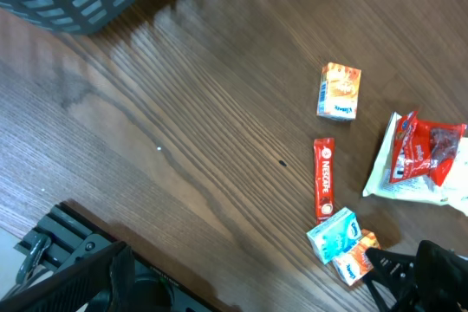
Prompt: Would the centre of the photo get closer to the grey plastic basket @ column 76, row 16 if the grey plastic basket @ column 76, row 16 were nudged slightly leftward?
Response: no

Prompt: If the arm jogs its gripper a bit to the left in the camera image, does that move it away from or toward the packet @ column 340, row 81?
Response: away from

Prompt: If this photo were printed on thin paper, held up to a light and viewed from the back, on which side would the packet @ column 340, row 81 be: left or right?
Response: left

